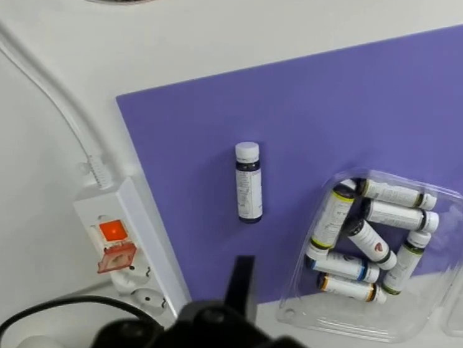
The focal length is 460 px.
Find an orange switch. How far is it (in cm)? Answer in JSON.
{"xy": [112, 228], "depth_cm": 43.8}
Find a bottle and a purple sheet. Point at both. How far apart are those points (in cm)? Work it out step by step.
Bottle: pixel (247, 150), depth: about 42.2 cm
Purple sheet: pixel (366, 105), depth: about 42.8 cm
Difference in the image plane: about 11.9 cm
Depth difference = 42.8 - 42.2 = 0.6 cm
Distance = sqrt(difference in the image plane^2 + depth difference^2) = sqrt(11.9^2 + 0.6^2) = 11.9 cm
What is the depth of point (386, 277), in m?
0.502
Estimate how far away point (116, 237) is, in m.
0.443
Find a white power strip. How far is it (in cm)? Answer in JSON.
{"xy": [145, 277], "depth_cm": 47.2}
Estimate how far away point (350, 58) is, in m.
0.407
